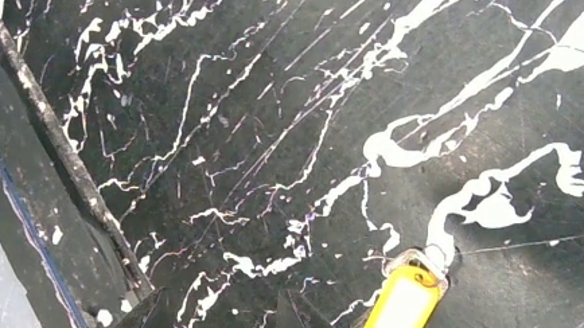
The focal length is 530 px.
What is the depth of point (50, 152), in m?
0.398
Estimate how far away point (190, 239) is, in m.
0.309
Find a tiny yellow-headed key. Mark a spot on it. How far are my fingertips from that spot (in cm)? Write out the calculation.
Where the fingertips would meet: at (224, 301), depth: about 14.9 cm
Tiny yellow-headed key: at (407, 303), depth: about 22.4 cm
Forward = object depth - fingertip depth = 22.4 - 14.9 = 7.5 cm
Right of the fingertips: about 7.7 cm
Down from the fingertips: about 1.1 cm
Straight-line distance = sqrt(forward^2 + right^2 + down^2) = sqrt(7.5^2 + 7.7^2 + 1.1^2) = 10.8 cm
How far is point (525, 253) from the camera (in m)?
0.194
